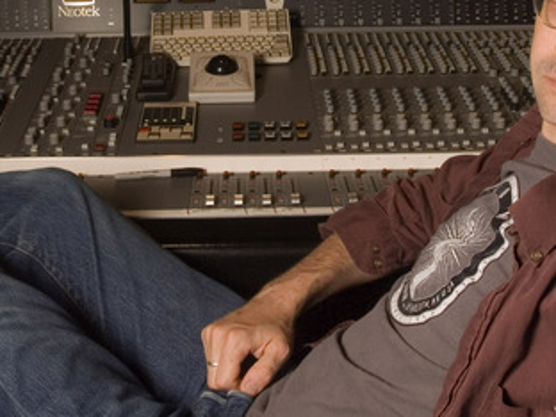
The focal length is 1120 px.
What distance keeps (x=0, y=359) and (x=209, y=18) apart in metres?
0.93

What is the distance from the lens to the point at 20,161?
65.2 inches

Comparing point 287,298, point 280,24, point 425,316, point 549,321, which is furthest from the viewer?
point 280,24

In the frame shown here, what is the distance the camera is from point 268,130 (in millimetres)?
1713

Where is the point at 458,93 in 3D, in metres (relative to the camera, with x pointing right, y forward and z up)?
(0.29, 1.82, 0.19)

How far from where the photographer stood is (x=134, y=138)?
1708 millimetres

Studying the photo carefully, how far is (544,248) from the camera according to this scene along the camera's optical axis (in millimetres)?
1020

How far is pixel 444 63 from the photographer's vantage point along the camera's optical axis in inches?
77.1

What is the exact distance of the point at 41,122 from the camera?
1756mm

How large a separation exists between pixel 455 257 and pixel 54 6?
1203 millimetres

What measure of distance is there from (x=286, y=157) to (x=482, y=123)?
1.02ft

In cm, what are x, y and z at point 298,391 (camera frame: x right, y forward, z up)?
(2, 130, -21)

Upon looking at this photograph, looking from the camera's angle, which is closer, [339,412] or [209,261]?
[339,412]

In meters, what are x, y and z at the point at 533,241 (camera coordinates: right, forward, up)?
(0.23, 1.03, -0.03)

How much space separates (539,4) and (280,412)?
54 centimetres

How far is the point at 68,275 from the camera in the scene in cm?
158

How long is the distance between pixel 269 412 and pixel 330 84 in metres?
0.74

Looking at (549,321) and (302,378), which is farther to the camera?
(302,378)

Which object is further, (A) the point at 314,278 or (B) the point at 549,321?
(A) the point at 314,278

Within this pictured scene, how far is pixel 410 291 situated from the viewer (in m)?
1.23

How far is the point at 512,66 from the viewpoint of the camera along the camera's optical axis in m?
1.94

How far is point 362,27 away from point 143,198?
0.73 meters

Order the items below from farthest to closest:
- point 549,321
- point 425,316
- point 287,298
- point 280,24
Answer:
point 280,24
point 287,298
point 425,316
point 549,321
